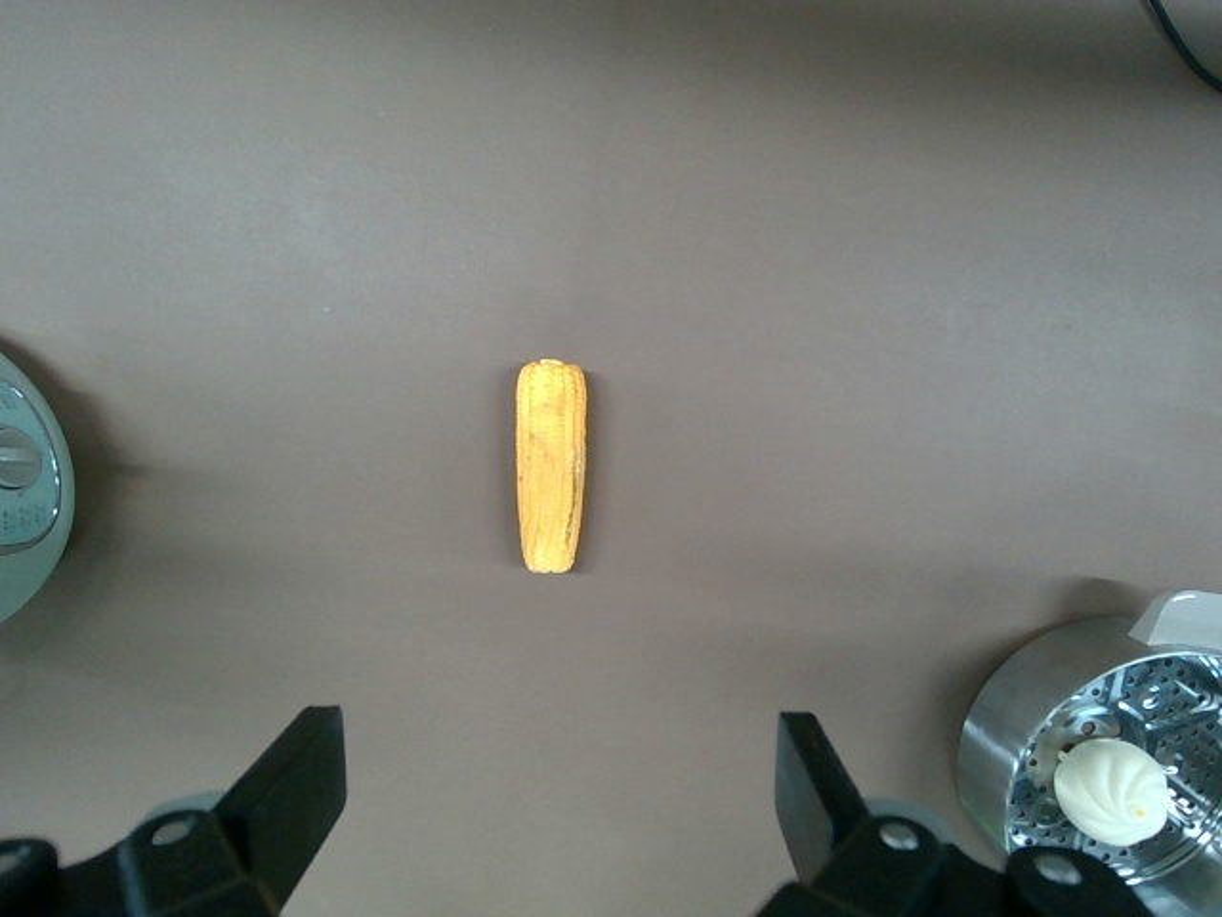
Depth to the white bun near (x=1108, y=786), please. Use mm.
About 553 millimeters

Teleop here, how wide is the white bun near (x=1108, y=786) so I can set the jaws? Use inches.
About 3.0 inches

